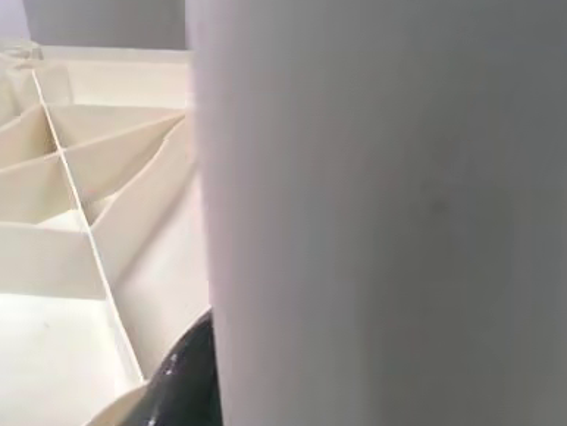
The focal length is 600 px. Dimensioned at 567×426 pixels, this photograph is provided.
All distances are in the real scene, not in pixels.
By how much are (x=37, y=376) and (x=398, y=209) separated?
224 mm

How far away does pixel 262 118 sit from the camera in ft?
0.173

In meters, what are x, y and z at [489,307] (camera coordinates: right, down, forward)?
(0.018, 0.008, 0.050)

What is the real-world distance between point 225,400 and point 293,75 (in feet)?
0.103

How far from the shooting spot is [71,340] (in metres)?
0.260

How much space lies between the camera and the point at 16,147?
42.8cm

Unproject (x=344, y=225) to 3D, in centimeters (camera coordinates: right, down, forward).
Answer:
(0.5, 0.1, 5.1)

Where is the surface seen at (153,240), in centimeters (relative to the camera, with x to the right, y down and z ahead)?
(-7.3, 1.6, 34.0)

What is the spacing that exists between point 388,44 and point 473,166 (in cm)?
1.2

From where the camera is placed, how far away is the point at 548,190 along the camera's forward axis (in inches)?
1.83

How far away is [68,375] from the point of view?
23.9 cm

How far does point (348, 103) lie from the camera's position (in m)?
0.048

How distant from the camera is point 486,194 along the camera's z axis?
0.047 metres

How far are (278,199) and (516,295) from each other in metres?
0.023

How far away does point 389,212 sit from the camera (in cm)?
5.0

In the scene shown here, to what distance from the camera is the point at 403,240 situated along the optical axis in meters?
0.050
